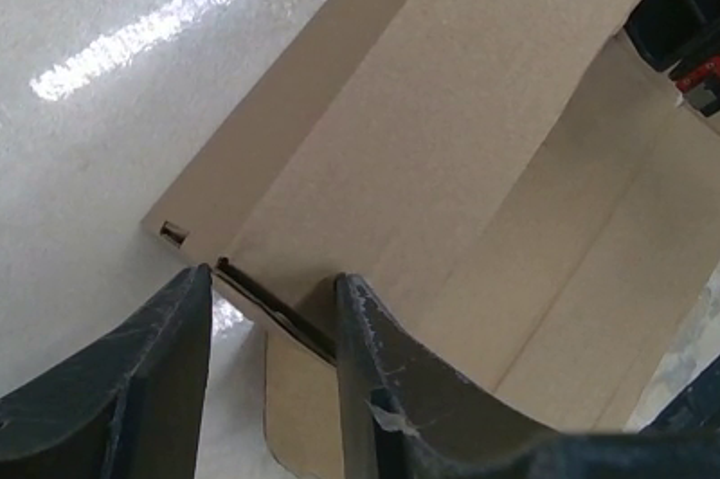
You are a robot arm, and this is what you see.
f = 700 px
Does the end effector need a leftward or rightward shift to align with the plain brown cardboard paper box near (384, 139)? Reply in plain English. Pretty sure it's right.
remaining end effector advance to the plain brown cardboard paper box near (384, 139)? Give it in cm. Reply in plain English. About 2.9 centimeters, forward only.
